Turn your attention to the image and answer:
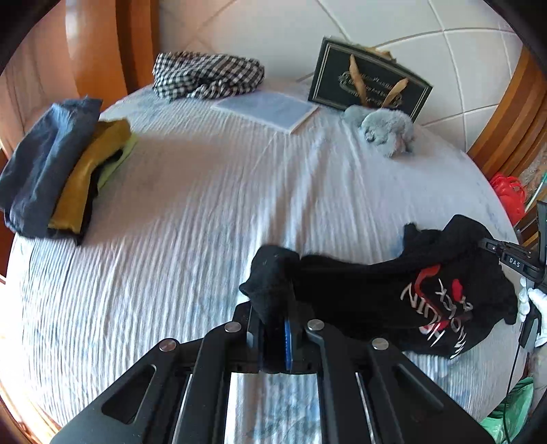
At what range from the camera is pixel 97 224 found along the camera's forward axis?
0.210 metres

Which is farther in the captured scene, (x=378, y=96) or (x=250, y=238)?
(x=378, y=96)

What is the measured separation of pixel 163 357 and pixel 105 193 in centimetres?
28.8

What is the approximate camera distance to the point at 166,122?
33.0cm

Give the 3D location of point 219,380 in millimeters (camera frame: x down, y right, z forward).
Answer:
(45, -15, 51)

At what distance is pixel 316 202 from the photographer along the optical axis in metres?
0.267

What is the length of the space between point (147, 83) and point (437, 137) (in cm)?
106.2

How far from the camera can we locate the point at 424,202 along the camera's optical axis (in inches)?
12.08

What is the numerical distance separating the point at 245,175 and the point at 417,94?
44.5cm

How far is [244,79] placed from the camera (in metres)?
0.388

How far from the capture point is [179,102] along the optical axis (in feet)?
1.229

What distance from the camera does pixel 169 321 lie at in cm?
17.2

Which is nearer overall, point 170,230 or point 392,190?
point 170,230

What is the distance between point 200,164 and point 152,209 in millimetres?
94

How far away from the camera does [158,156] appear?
0.917ft

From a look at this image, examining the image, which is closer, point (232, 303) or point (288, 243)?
point (232, 303)

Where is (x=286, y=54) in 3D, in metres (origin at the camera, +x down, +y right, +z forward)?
(-0.614, 0.053, 0.535)
